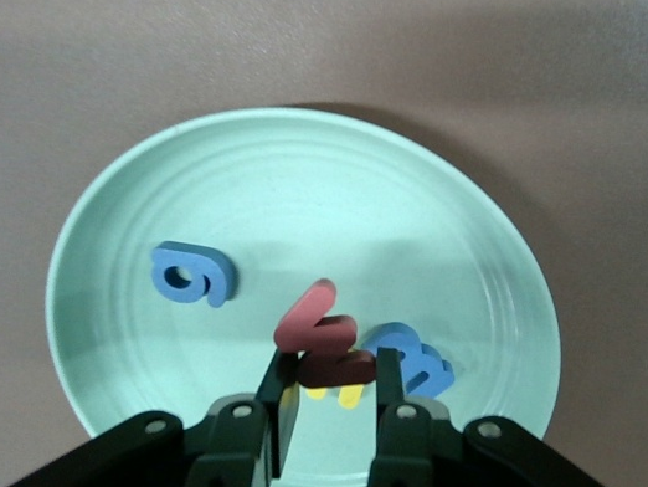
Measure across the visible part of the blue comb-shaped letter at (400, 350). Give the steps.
Real span: about 3.9 cm
Edge pixels: (377, 327), (442, 392)
Apparent span = sqrt((442 - 377)^2 + (392 - 327)^2) = 92 px
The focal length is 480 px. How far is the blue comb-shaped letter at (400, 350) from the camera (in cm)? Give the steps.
Distance from the camera = focal length * real span / apparent span = 480 * 3.9 / 92 = 20.3 cm
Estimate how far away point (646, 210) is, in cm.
18.0
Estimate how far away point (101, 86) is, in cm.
18.6
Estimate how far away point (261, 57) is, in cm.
17.6
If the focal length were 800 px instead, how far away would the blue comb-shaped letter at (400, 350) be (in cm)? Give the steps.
Distance from the camera = focal length * real span / apparent span = 800 * 3.9 / 92 = 33.9 cm
